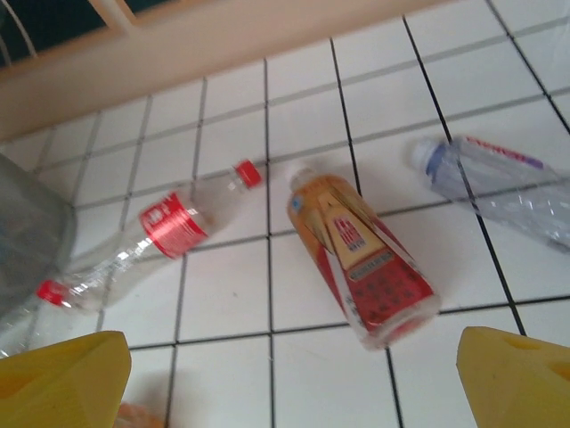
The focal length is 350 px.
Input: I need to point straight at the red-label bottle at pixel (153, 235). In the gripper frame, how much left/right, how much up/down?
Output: 13.2 cm to the left and 9.8 cm down
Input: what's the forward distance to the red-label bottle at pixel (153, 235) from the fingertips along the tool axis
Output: 23.3 cm
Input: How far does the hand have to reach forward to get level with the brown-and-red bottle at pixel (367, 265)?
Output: 14.5 cm
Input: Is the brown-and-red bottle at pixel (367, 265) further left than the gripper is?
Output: no
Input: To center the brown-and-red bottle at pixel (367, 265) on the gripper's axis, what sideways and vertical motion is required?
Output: 5.7 cm to the right and 7.2 cm down
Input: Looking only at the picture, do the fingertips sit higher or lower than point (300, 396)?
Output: higher
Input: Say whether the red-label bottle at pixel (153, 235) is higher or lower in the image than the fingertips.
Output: higher
